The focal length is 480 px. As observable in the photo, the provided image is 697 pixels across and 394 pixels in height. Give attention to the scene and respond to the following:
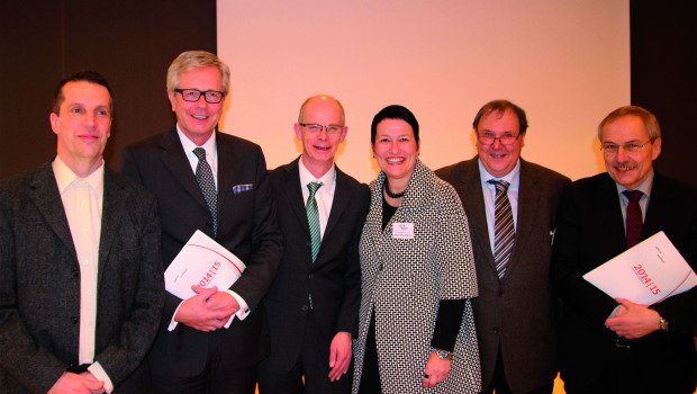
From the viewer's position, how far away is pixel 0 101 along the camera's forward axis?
4250mm

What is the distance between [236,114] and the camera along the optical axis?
4.43 metres

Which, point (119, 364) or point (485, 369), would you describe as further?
point (485, 369)

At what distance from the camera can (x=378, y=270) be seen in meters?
2.35

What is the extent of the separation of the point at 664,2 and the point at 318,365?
5.25 m

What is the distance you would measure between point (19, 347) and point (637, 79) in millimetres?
5792

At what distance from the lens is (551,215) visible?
8.70ft

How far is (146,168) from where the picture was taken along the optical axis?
2.24 meters

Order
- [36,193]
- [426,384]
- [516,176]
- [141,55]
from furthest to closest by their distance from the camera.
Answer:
[141,55] > [516,176] > [426,384] > [36,193]

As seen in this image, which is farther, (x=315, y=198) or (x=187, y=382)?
(x=315, y=198)

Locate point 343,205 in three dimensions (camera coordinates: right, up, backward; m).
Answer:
(-0.03, -0.04, -2.53)

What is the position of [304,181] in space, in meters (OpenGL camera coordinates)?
(-0.24, 0.08, -2.63)

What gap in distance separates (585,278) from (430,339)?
2.78 ft

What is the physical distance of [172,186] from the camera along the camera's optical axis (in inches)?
87.7

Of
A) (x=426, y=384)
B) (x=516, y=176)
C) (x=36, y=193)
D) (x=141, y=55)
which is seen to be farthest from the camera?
(x=141, y=55)

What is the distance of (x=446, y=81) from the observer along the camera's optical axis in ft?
15.4

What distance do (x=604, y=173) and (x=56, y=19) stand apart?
4.58 m

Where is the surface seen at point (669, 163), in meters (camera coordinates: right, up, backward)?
(3.47, 0.36, -5.20)

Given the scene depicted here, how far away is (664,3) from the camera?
16.6 ft

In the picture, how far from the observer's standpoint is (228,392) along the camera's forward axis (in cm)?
224

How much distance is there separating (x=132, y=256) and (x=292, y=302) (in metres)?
0.81

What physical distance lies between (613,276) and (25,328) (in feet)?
8.41

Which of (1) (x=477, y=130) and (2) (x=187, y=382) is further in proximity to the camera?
(1) (x=477, y=130)
